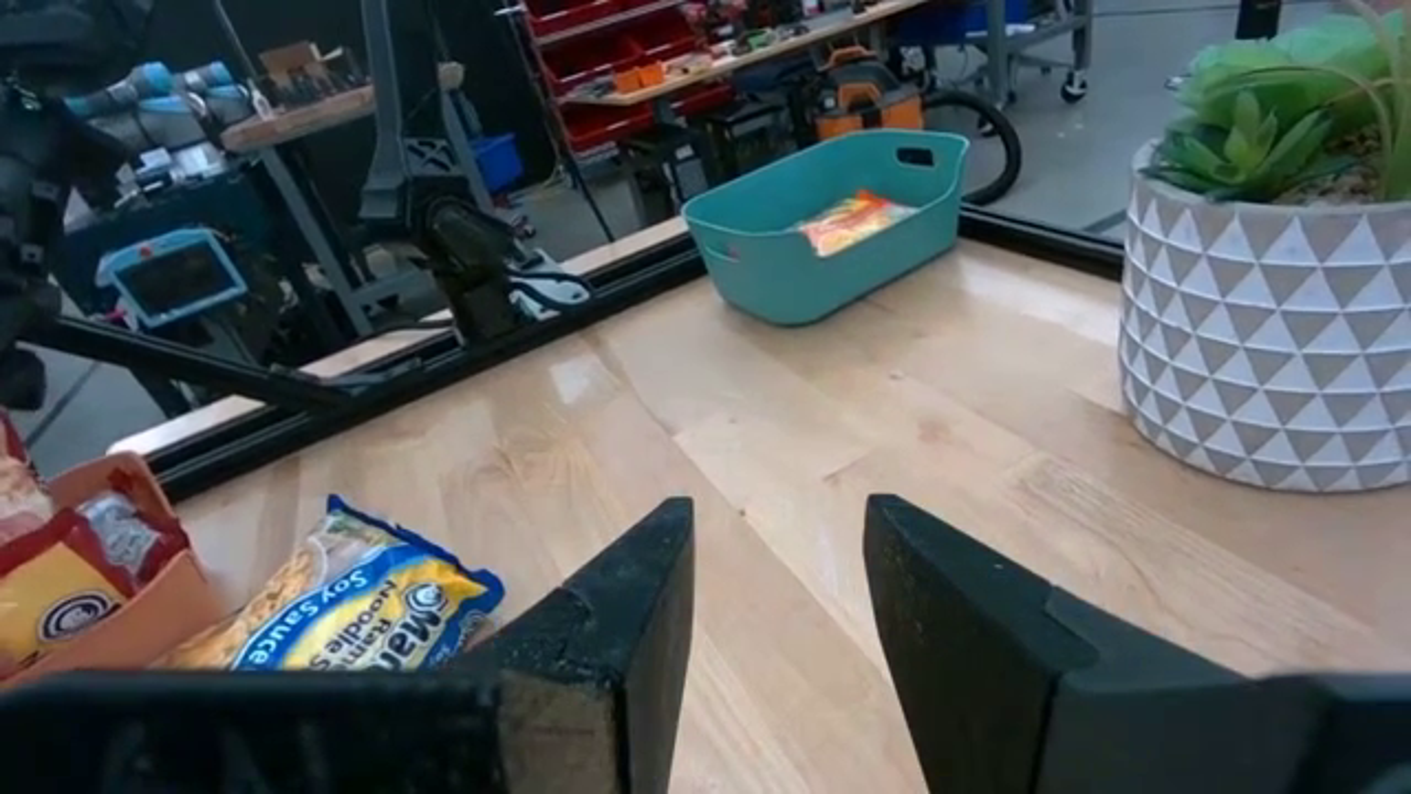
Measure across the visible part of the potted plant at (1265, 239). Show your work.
Physical size: about 17.3 cm
Edge pixels: (1265, 43), (1265, 486)
Size in pixels = 486 - 43 = 443 px
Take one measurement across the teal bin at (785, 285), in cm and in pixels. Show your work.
Physical size: about 21.1 cm
Edge pixels: (713, 277), (961, 169)
Size in pixels = sqrt((961 - 713)^2 + (277 - 169)^2) = 270 px
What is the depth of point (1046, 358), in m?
0.41
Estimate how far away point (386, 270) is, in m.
2.76
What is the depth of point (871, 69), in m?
2.89
